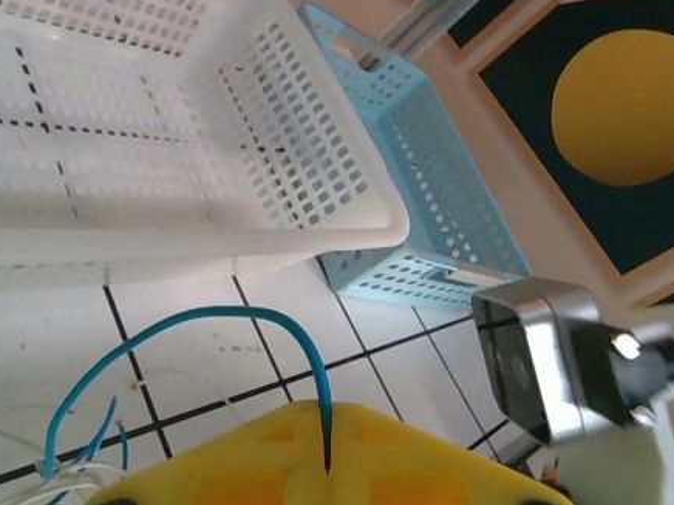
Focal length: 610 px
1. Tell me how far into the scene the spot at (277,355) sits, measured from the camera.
Looks like 412 mm.
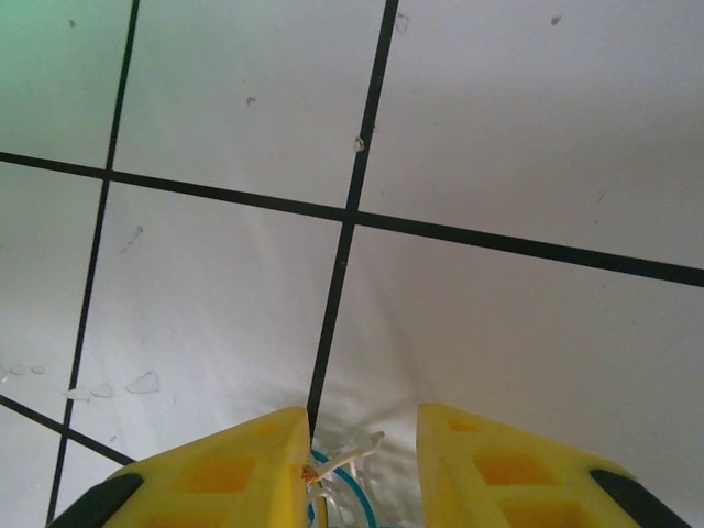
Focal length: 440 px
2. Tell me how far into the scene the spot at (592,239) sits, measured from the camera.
Looks like 103 mm.
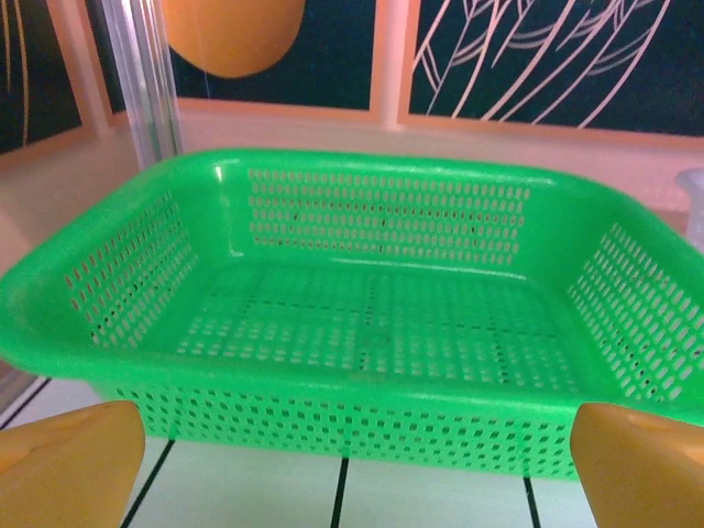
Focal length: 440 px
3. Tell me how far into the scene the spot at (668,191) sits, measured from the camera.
Looks like 458 mm.
